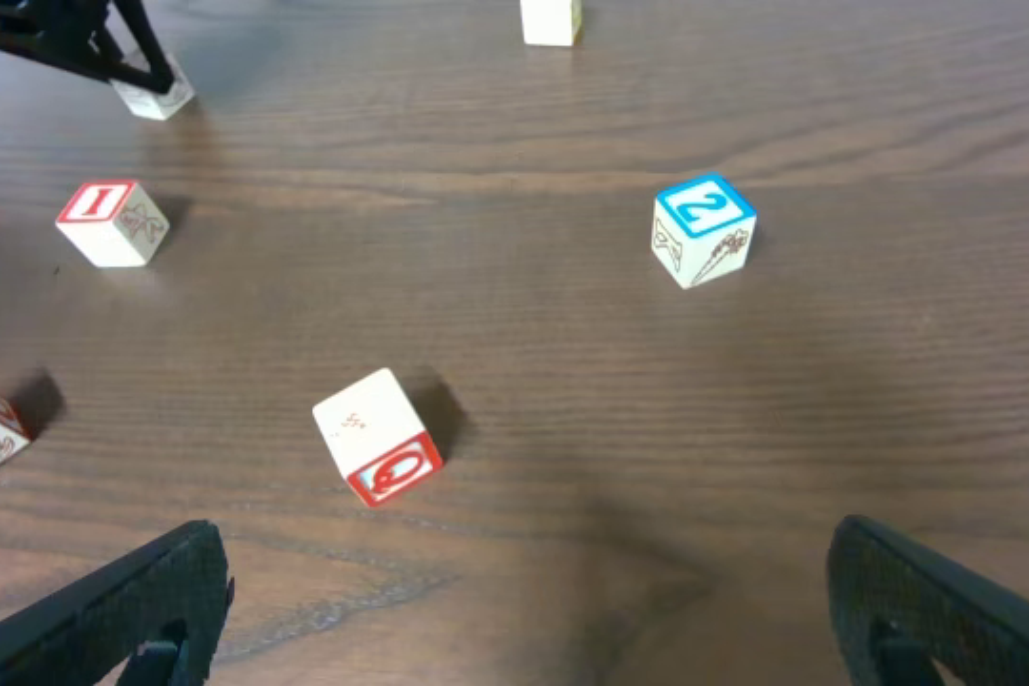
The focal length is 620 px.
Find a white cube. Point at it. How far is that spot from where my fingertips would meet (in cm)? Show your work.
Where the fingertips would meet: pixel (517, 567), depth: about 9.5 cm
White cube: pixel (704, 221), depth: about 23.8 cm
Forward = object depth - fingertip depth = 23.8 - 9.5 = 14.3 cm
Right of the fingertips: about 7.2 cm
Down from the fingertips: about -8.0 cm
Total distance = sqrt(forward^2 + right^2 + down^2) = sqrt(14.3^2 + 7.2^2 + (-8.0)^2) = 17.9 cm
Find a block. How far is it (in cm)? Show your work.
Pixel: (378, 439)
Opposite edges: (347, 387), (405, 490)
Apparent span = sqrt((405 - 347)^2 + (490 - 387)^2) = 118 px
Real span: about 4.1 cm
Distance from the camera = focal length * real span / apparent span = 620 * 4.1 / 118 = 21.5 cm
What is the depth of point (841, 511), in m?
0.20
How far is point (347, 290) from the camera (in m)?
0.28
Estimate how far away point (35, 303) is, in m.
0.30
